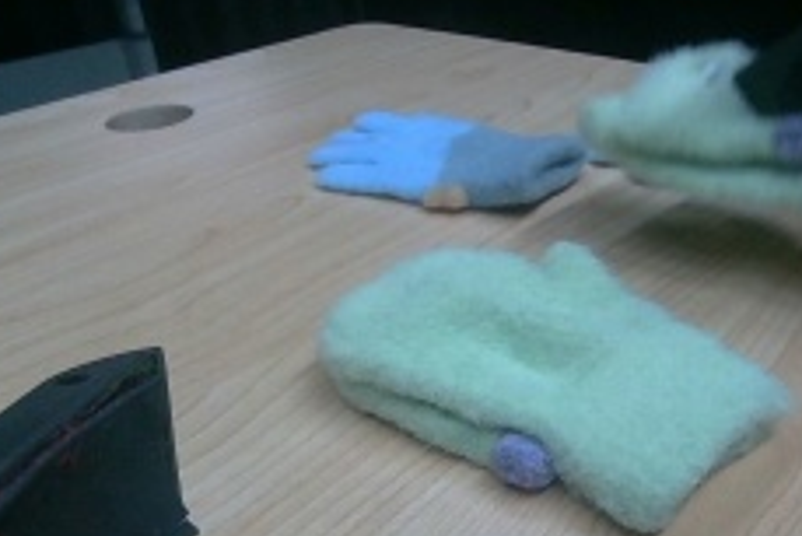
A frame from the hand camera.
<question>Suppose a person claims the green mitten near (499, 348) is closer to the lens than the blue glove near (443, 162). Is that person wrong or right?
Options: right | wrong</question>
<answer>right</answer>
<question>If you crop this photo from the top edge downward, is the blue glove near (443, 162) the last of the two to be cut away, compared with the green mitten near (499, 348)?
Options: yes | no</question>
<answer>no</answer>
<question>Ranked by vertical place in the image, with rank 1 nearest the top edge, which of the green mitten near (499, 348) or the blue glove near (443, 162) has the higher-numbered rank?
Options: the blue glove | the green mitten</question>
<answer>the green mitten</answer>
